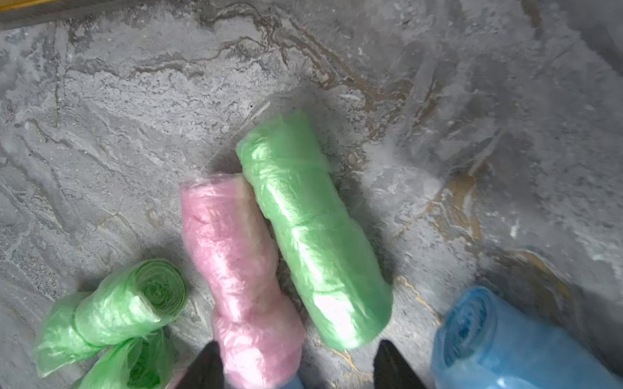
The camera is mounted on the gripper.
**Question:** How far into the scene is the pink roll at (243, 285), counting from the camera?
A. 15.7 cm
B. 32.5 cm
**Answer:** A

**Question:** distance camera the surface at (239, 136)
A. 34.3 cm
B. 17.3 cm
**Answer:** B

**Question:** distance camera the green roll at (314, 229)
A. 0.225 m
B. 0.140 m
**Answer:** B

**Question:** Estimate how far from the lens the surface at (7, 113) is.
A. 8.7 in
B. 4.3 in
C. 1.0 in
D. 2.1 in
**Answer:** A

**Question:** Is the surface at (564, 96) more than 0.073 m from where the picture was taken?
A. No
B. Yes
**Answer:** B

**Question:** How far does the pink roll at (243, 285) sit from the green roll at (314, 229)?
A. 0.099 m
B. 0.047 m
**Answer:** B

